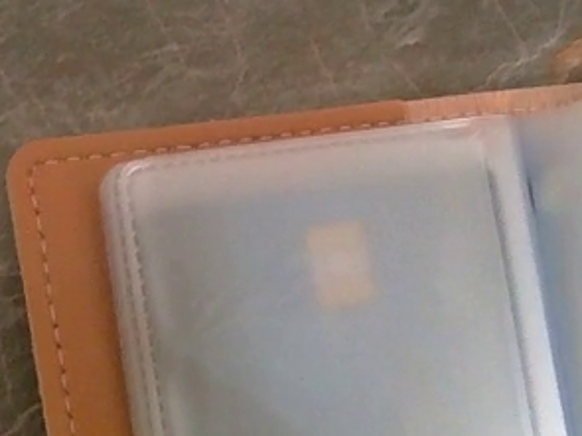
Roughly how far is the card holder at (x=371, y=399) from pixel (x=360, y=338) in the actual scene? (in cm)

0.8 centimeters

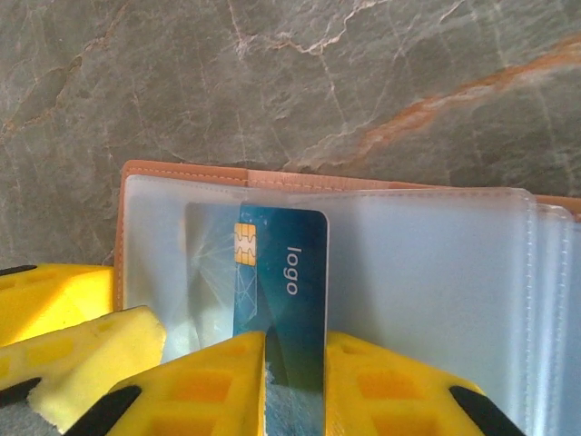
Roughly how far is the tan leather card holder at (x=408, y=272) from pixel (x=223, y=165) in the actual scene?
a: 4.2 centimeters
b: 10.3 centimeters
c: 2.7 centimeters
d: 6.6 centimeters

d: 6.6 centimeters

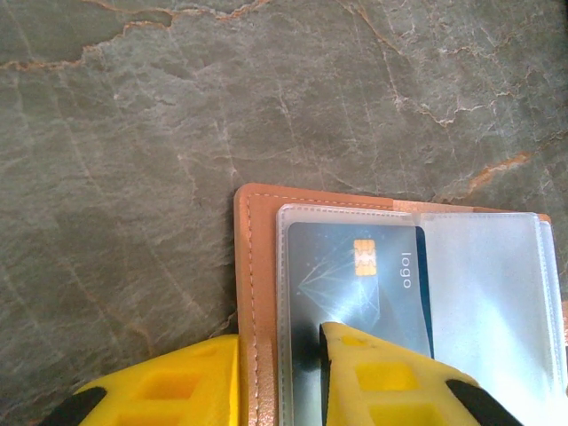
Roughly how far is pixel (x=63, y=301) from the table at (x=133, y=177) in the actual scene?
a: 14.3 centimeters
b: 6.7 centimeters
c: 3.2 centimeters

c: 3.2 centimeters

